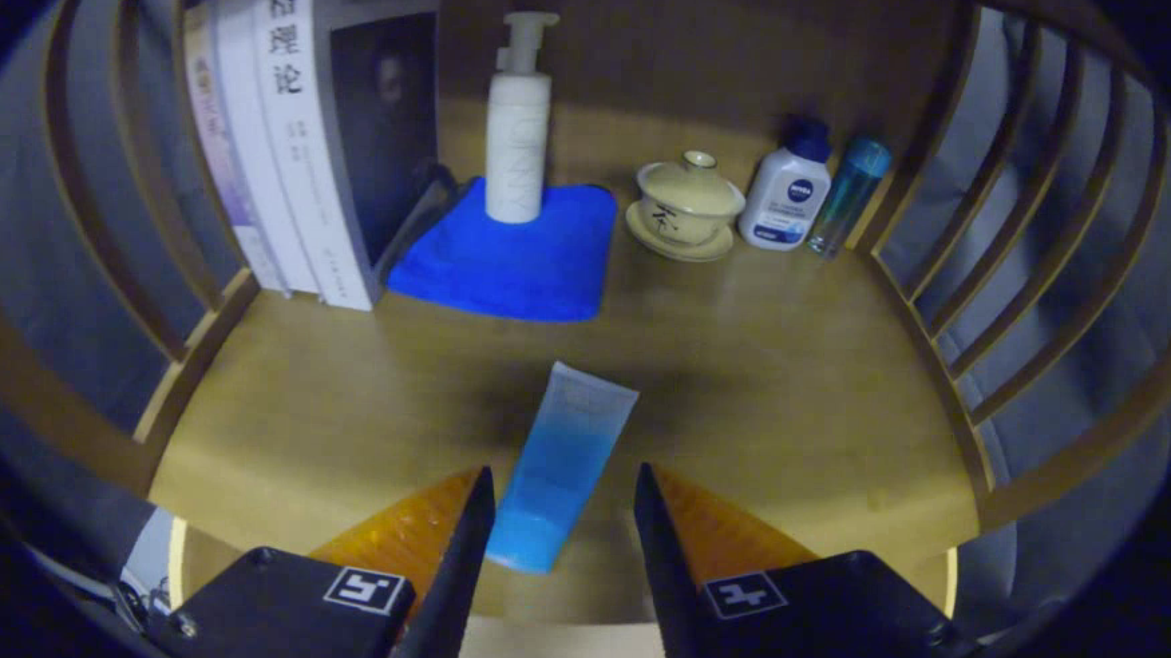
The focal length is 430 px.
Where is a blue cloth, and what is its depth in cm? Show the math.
Pixel: (487, 266)
Edge pixels: (416, 243), (606, 256)
Size in pixels = √((606 − 416)² + (256 − 243)²) = 190 px
True size ≈ 12.7 cm
Distance = focal length × true size / size in pixels = 430 × 12.7 / 190 = 28.7 cm
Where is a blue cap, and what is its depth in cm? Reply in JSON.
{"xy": [808, 139], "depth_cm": 27.1}
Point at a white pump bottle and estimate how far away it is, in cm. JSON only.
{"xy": [517, 126], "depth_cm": 26.5}
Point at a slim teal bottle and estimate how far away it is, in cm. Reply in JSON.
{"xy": [862, 170], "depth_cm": 28.6}
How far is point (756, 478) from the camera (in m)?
0.19
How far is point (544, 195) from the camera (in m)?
0.34
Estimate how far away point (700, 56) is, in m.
0.26
